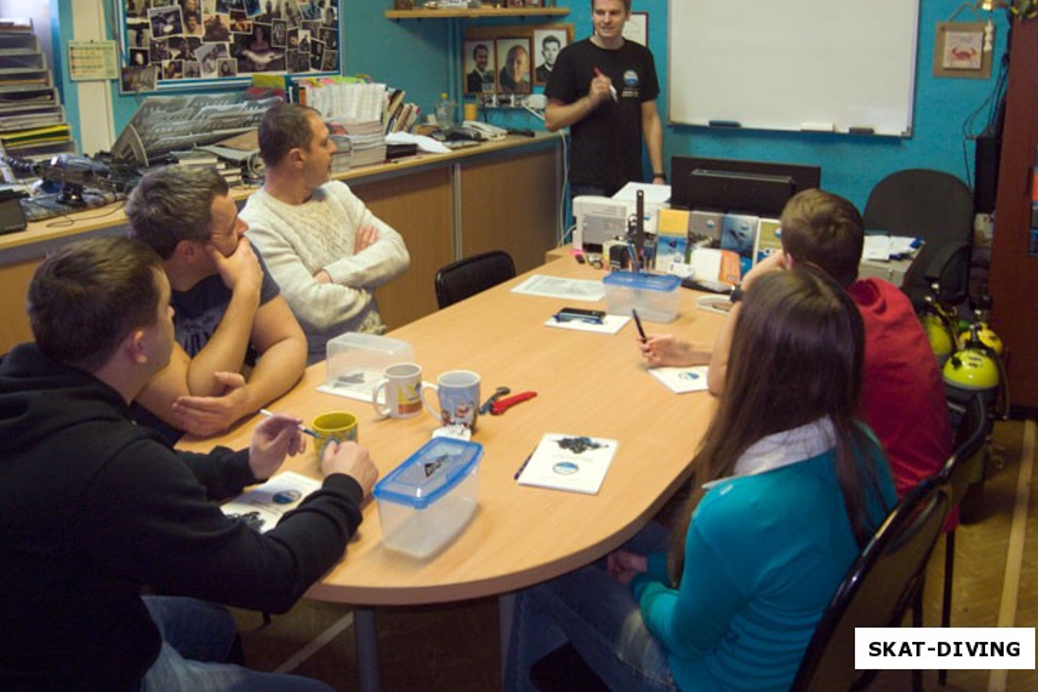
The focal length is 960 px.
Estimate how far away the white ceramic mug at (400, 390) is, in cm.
197.0
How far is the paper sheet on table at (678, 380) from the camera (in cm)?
218.4
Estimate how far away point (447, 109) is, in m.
5.453
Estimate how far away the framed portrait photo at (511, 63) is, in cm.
551.6
